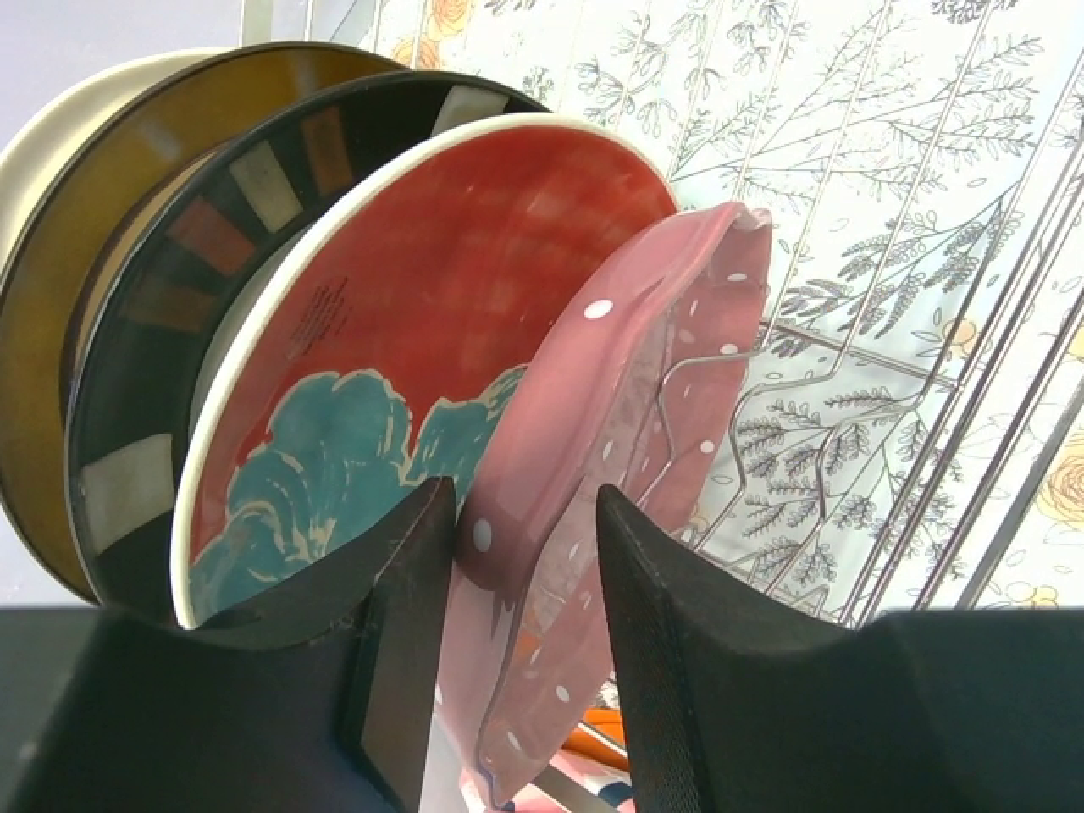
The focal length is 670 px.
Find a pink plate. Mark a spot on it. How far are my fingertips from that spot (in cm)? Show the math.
Where the fingertips would meet: at (522, 493), depth: about 14.9 cm
Pink plate: at (588, 402), depth: about 13.8 cm
Ahead = object depth - fingertip depth = 13.8 - 14.9 = -1.1 cm
Right of the fingertips: about 1.4 cm
Down from the fingertips: about -2.0 cm
Total distance = sqrt(ahead^2 + right^2 + down^2) = sqrt((-1.1)^2 + 1.4^2 + (-2.0)^2) = 2.7 cm
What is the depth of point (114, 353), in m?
0.156
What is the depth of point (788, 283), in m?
0.267
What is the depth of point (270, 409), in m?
0.159
